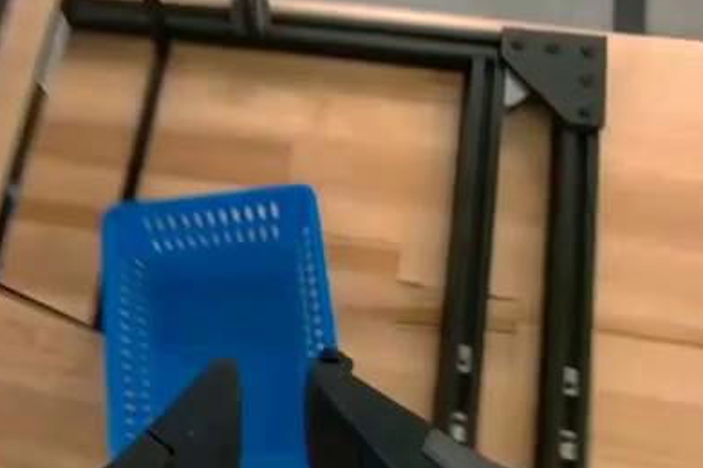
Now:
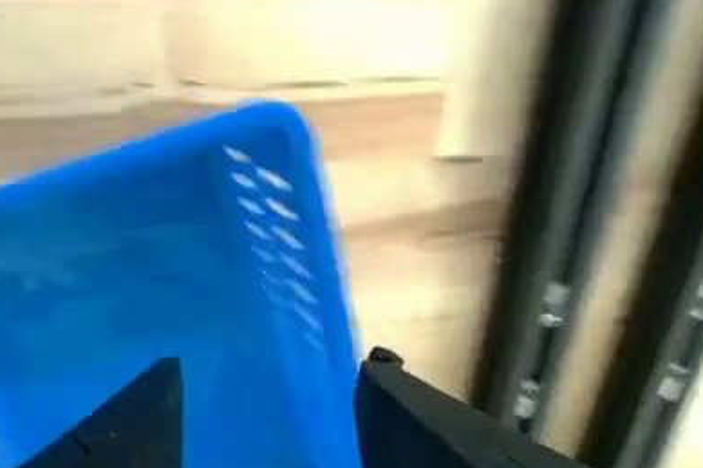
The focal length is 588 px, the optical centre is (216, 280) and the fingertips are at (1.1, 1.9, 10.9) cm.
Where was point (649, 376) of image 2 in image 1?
[549, 439]
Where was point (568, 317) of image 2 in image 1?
[475, 370]
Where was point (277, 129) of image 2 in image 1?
[305, 191]
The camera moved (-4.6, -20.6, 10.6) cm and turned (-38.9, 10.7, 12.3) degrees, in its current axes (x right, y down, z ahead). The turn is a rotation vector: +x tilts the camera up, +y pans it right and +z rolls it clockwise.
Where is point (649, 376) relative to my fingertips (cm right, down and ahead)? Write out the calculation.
Same point in image 1: (549, 439)
Lens distortion: small
With the camera's turn undone = (549, 439) rotated by (38.9, -10.7, -12.3) degrees = (418, -40)
Parallax in y = -40 - 376 = -416 px
Pixels from centre = -40 - 280 = -320 px
Depth = (focal length * move down - pixels from centre * move ahead) / parallax = (588 * (-20.6) - (-320) * 10.6) / (-416) = (-12112.8 - (-3392)) / (-416) = -8720.8 / (-416) = 21.0 cm
Right of the camera ≈ 15.7 cm
Down from the camera ≈ 3.5 cm
Offset = (right, down, depth) - fingertips = (15.7, 3.5, 21.0) - (1.1, 1.9, 10.9) = (14.6, 1.6, 10.1) cm
Would closing now pinch that exact spot? no
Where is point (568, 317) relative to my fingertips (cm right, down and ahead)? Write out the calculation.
Same point in image 1: (475, 370)
Lens distortion: small
With the camera's turn undone = (475, 370) rotated by (38.9, -10.7, -12.3) degrees = (349, -108)
Parallax in y = -108 - 317 = -425 px
Pixels from centre = -108 - 280 = -388 px
Depth = (focal length * move down - pixels from centre * move ahead) / parallax = (588 * (-20.6) - (-388) * 10.6) / (-425) = (-12112.8 - (-4112.8)) / (-425) = -8000 / (-425) = 18.8 cm
Right of the camera = (x - centre x) * depth / focal length = (568 - 216) * 18.8 / 588 = 11.3 cm
Down from the camera = (y - centre y) * depth / focal length = (317 - 280) * 18.8 / 588 = 1.2 cm
Offset = (right, down, depth) - fingertips = (11.3, 1.2, 18.8) - (1.1, 1.9, 10.9) = (10.2, -0.7, 7.9) cm
Would closing now pinch that exact spot? no
